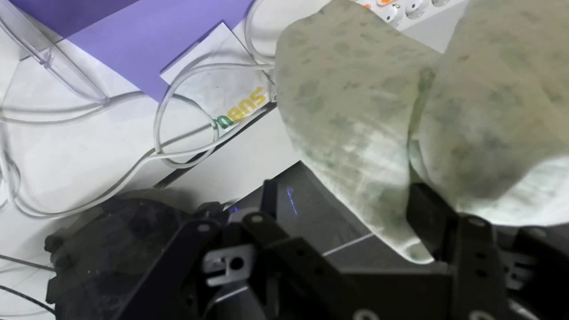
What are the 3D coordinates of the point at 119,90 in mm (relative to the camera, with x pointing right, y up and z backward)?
(-253, 109, -496)

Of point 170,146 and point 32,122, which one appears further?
point 170,146

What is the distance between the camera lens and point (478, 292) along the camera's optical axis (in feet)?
0.255

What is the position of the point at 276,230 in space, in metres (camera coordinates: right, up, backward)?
(-0.003, -0.024, -0.115)

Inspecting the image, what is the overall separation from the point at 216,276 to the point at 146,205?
58.7 centimetres

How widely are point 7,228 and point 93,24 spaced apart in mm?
454

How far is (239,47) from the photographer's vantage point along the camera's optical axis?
1.619 feet

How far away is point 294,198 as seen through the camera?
710 millimetres

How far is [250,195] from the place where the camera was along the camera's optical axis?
2.484 ft

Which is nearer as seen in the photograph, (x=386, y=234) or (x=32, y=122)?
(x=386, y=234)

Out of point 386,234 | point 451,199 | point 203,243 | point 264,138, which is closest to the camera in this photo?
point 203,243

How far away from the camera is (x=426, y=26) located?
559 millimetres

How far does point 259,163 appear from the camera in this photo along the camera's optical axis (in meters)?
0.690

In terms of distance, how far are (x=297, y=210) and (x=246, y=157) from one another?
0.510 ft

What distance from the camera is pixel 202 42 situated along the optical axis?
0.471m

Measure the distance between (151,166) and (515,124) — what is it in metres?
0.599

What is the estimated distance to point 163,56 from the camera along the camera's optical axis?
47.5 cm

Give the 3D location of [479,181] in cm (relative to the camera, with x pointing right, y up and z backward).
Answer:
(7.6, -0.8, -12.8)

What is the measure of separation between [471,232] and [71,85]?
507mm

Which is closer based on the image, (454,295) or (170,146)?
(454,295)

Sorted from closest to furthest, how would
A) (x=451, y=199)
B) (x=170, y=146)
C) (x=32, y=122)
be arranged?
(x=451, y=199)
(x=32, y=122)
(x=170, y=146)

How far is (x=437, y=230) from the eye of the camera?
5.34 inches

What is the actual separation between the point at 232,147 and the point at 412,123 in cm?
51.4
